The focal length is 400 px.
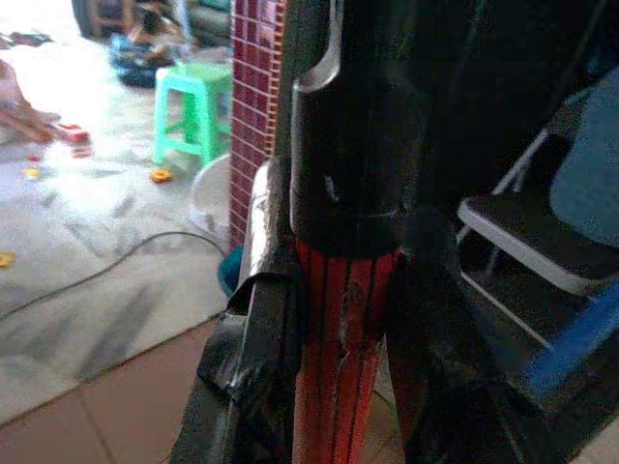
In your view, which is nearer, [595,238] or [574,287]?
[574,287]

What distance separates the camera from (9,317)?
3.471ft

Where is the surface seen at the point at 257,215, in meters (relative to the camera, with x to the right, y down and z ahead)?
(-0.012, -0.004, 0.085)

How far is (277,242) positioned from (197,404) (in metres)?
0.03

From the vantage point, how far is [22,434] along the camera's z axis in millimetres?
842

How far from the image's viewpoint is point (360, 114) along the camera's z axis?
59 millimetres

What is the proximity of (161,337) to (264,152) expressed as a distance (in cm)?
57.6

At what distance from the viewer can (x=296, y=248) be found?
0.249 feet

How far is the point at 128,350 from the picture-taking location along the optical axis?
102.5cm

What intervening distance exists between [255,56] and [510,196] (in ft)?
2.61

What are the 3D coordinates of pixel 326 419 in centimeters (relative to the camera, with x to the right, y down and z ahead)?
(0.3, 4.8, 10.1)

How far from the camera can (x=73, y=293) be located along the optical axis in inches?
45.37

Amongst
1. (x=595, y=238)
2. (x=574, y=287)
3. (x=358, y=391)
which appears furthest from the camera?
(x=595, y=238)

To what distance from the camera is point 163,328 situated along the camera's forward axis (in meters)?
1.10

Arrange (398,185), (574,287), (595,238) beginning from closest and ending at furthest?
(398,185) → (574,287) → (595,238)

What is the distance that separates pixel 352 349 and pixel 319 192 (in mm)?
38

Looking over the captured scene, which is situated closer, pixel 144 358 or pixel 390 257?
pixel 390 257

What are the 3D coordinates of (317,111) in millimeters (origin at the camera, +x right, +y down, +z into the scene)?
(1, -18, 60)

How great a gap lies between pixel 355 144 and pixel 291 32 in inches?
35.80

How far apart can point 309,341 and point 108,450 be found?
0.97 metres

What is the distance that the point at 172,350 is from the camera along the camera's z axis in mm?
1043

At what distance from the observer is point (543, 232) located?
97.4cm

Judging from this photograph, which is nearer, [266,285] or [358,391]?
[266,285]
